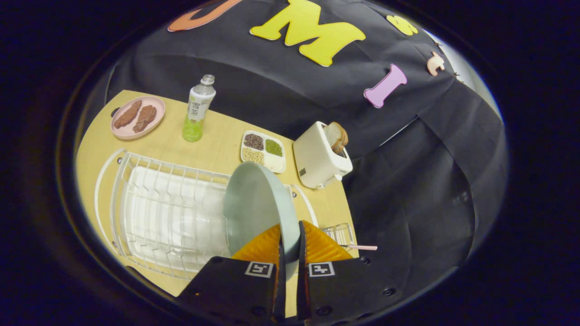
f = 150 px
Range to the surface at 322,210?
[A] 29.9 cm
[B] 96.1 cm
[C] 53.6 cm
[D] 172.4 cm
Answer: C
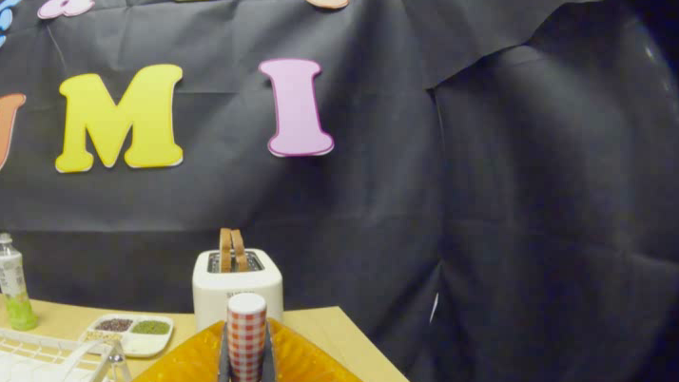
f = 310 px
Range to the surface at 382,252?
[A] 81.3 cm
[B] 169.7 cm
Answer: A
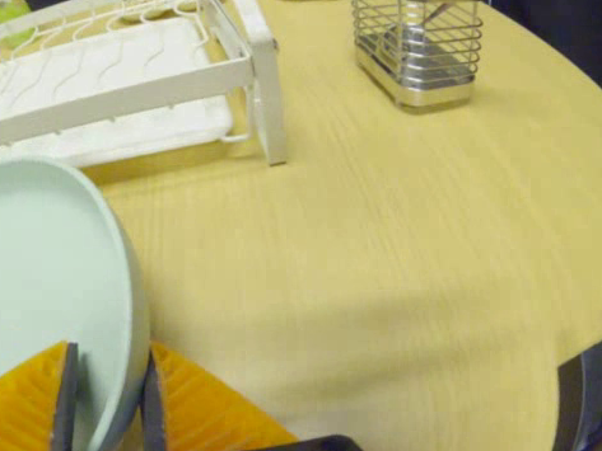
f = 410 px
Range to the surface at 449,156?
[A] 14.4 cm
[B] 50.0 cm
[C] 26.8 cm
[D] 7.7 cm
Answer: C
